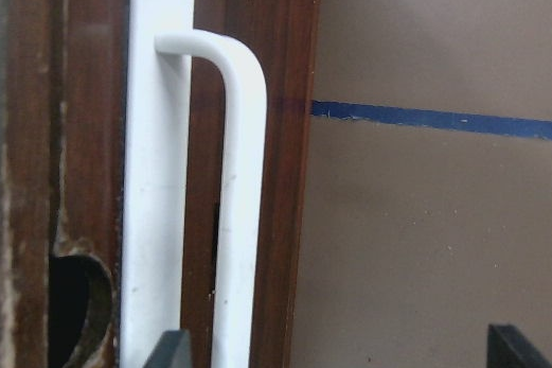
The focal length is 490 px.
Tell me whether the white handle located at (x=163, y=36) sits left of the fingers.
Yes
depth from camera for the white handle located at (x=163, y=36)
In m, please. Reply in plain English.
The white handle located at (x=163, y=36) is at a depth of 0.142 m.
